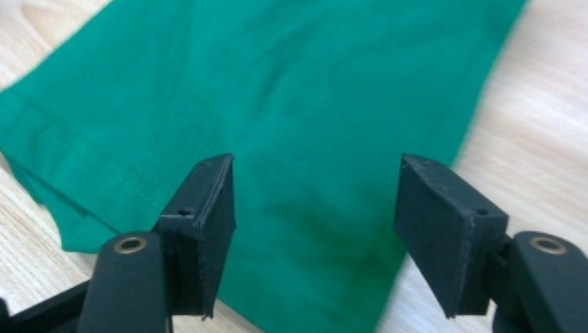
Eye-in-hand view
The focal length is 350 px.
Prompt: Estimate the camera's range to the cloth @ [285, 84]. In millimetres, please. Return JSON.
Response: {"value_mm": 167}

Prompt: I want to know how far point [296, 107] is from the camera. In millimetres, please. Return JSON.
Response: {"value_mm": 161}

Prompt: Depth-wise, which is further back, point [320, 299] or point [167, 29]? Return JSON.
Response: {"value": "point [167, 29]"}

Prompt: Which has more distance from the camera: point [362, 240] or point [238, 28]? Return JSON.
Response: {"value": "point [238, 28]"}

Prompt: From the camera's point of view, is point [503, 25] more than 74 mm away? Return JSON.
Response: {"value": true}

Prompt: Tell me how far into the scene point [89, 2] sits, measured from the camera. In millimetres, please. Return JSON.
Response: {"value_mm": 201}

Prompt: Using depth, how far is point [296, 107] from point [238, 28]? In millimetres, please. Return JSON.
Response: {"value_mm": 61}

